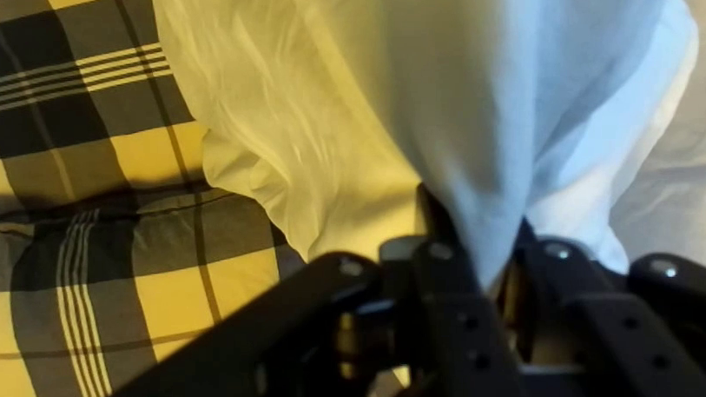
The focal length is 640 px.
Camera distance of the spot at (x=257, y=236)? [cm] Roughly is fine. 70 cm
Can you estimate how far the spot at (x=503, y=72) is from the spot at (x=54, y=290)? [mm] 704 mm
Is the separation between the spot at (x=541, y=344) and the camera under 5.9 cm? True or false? false
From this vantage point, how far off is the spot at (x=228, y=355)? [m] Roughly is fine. 0.10 m
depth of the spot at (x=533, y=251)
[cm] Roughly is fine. 13 cm
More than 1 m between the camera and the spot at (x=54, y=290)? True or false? false
